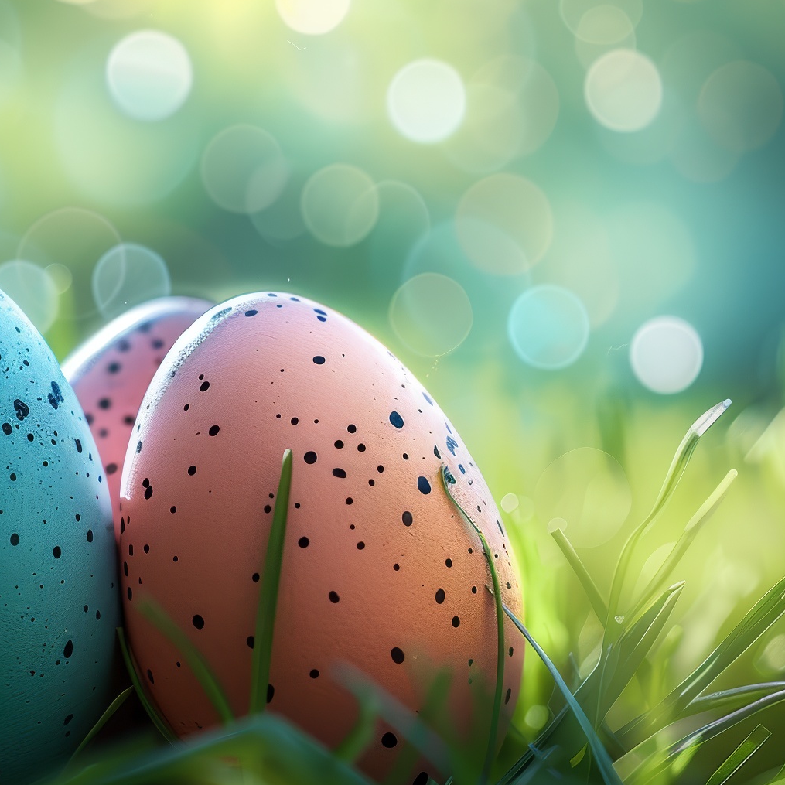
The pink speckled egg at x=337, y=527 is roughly 4 cm across.
